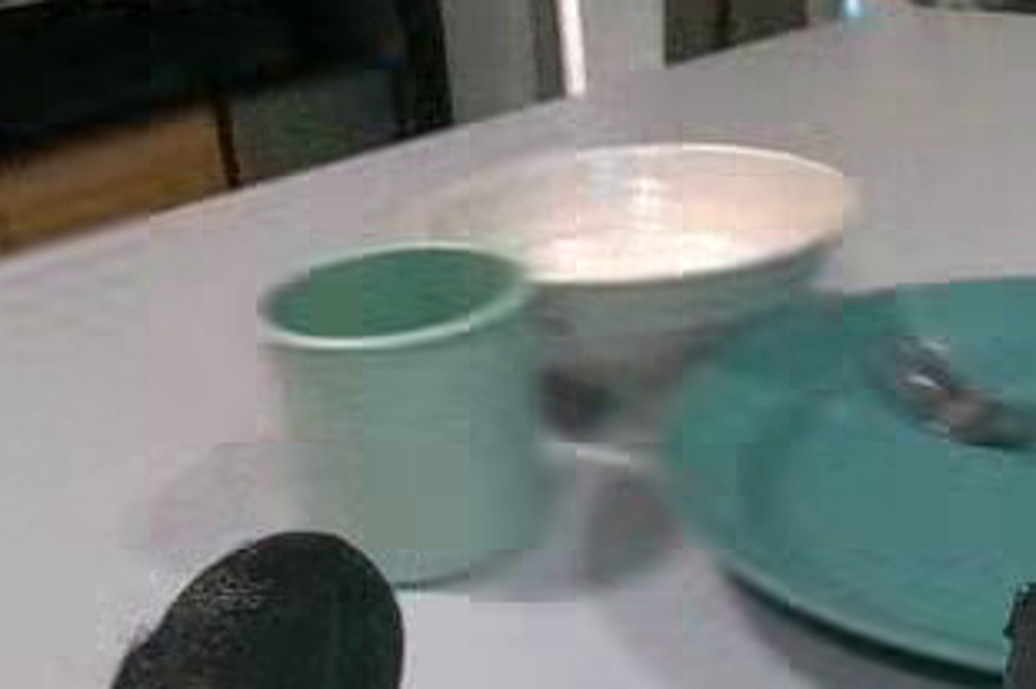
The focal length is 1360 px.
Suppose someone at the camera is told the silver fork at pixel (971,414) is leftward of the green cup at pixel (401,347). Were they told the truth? no
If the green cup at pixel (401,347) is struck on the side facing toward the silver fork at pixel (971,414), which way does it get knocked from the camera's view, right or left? left
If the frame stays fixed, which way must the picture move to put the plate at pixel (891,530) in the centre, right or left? left
